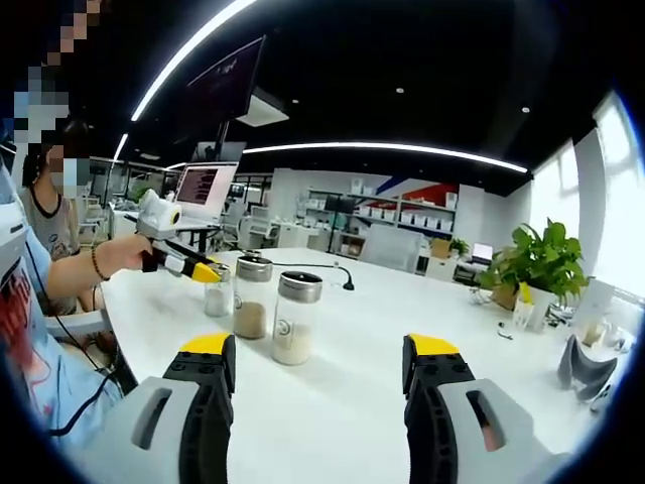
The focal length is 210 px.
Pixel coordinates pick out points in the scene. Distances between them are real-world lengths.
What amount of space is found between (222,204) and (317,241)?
3.79m

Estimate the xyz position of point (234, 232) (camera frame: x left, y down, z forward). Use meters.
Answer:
(1.376, -0.147, 3.212)

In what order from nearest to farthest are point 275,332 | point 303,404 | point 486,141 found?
point 303,404, point 275,332, point 486,141

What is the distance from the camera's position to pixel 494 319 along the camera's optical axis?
18.98 inches

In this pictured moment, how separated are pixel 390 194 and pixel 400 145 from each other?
1841 millimetres

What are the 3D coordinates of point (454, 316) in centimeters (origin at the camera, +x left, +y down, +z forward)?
(-39.2, 21.9, 50.7)

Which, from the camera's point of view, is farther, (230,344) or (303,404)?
(303,404)

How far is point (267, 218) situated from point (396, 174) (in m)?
3.34

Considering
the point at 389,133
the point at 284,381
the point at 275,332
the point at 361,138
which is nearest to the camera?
the point at 284,381

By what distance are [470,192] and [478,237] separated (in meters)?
1.11

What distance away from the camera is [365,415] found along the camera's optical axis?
0.17m

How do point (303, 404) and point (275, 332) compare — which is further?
point (275, 332)

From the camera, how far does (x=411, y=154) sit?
4285 mm

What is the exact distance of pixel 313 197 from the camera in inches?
208.87

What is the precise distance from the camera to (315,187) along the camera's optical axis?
533.8cm

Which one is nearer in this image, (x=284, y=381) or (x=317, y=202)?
(x=284, y=381)

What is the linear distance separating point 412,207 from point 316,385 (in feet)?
17.09

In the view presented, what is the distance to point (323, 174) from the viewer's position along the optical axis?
5.32 m

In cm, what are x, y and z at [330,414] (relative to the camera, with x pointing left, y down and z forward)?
(-1.0, 18.5, 17.1)

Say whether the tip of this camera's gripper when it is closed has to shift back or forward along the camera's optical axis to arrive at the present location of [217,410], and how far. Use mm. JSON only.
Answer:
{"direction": "back", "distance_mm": 76}

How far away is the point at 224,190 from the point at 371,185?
495.0cm

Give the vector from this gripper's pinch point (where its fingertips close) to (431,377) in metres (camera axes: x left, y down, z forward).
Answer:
(-0.033, -0.001, -0.065)

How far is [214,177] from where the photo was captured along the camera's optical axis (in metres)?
0.75

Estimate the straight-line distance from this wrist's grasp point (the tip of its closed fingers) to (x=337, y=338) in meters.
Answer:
0.25

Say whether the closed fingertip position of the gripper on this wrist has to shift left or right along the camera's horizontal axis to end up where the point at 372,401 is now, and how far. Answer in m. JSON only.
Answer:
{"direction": "right", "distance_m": 0.051}

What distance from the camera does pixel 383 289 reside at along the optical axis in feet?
2.31

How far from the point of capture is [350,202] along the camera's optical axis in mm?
4203
